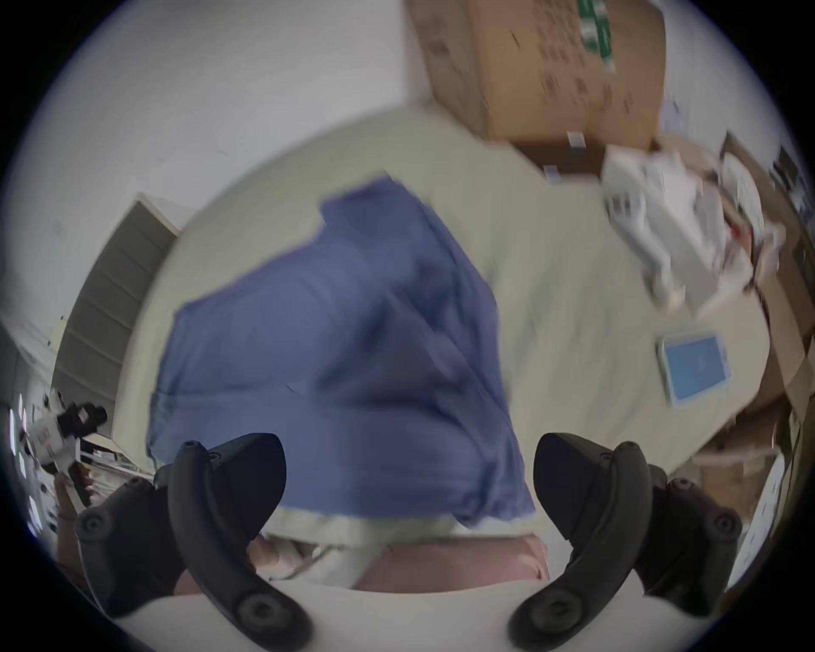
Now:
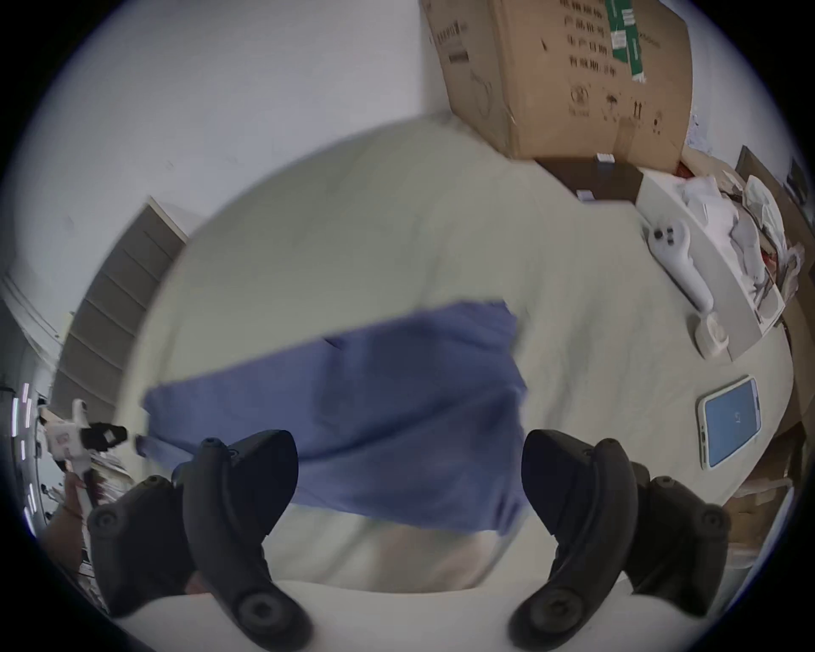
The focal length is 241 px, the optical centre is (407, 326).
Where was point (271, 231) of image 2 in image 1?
[269, 214]
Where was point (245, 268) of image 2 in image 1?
[246, 249]
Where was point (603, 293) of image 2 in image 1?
[563, 250]
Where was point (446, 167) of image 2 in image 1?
[427, 151]
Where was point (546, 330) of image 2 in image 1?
[513, 278]
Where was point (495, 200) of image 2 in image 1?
[471, 178]
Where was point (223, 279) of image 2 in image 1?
[224, 262]
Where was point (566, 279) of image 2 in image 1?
[530, 239]
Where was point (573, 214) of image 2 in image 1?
[539, 188]
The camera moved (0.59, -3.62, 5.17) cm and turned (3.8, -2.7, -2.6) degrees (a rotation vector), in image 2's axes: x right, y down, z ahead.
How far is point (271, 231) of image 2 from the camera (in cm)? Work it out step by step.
Same point in image 1: (269, 214)
Lens distortion: too large to triangulate
Depth ≈ 45.3 cm
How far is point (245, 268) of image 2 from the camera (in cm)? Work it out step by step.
Same point in image 1: (246, 249)
Lens distortion: too large to triangulate
Depth ≈ 40.8 cm
